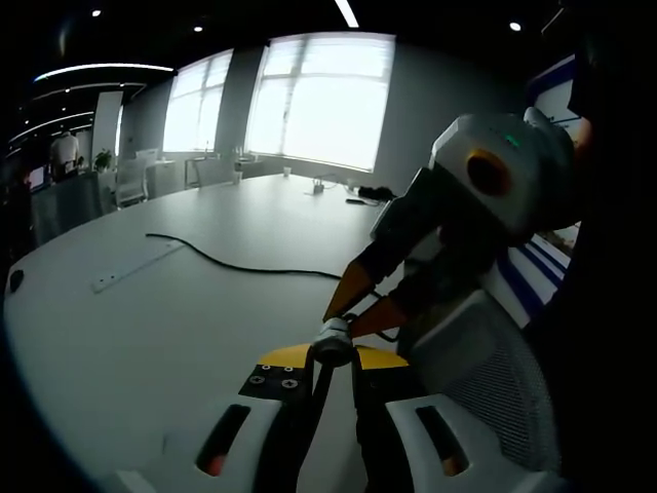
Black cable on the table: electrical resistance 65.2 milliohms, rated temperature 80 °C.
Straight-line distance, the point at 221,114 to the spot seen at 331,340?

They're about 154.9 in apart.

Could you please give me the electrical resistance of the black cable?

65.2 milliohms

The point at 351,105 vs the spot seen at 331,340, which is nearer the lens?

That's the spot seen at 331,340.

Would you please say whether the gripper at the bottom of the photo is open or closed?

The gripper looks nearly closed, with its tips together around a small part.

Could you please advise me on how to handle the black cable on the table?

Please move it gently, without pulling it taut or bending it sharply.

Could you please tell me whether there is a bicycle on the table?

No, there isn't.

